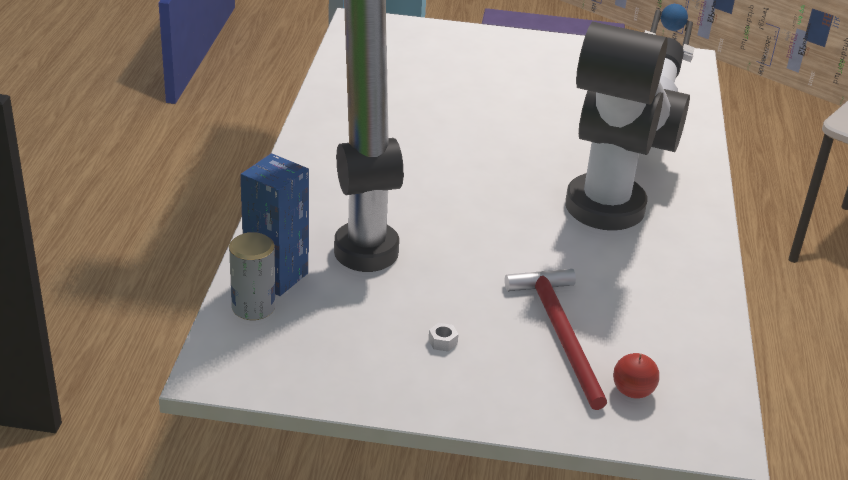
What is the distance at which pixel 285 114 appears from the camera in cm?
413.0

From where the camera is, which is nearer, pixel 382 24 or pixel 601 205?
pixel 382 24

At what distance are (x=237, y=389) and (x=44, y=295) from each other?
5.685 feet

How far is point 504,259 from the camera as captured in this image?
2.01 meters

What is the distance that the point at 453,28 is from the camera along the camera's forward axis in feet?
8.83

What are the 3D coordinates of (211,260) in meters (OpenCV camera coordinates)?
(-0.598, 0.058, 3.451)

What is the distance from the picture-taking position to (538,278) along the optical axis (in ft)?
6.35

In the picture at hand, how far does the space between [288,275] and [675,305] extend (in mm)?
611

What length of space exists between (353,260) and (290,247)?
121mm

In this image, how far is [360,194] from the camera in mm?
1899

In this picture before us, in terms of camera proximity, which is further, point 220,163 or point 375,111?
point 220,163

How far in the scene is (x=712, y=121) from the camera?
7.950 feet

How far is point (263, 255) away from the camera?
5.849ft

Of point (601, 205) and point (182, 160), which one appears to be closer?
point (601, 205)

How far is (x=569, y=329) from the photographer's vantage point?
1834 mm

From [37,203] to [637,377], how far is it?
2411mm

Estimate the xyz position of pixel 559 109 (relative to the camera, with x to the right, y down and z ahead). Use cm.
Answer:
(26.8, -25.8, 242.7)
